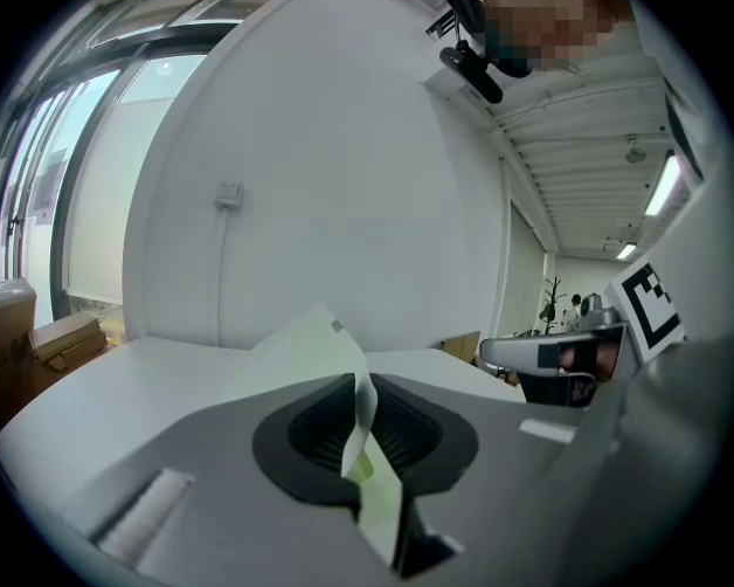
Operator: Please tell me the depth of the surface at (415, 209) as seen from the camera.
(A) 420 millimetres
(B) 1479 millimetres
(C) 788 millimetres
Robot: (C) 788 millimetres
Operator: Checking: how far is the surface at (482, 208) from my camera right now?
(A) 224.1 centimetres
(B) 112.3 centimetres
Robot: (B) 112.3 centimetres
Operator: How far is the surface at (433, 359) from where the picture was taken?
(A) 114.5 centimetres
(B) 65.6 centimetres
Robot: (B) 65.6 centimetres
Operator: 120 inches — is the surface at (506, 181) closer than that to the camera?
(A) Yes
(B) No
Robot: (A) Yes
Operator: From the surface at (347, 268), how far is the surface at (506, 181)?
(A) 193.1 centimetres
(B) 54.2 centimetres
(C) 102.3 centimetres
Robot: (A) 193.1 centimetres
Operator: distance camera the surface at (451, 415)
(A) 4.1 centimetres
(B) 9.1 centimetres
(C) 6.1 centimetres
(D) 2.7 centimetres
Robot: (C) 6.1 centimetres
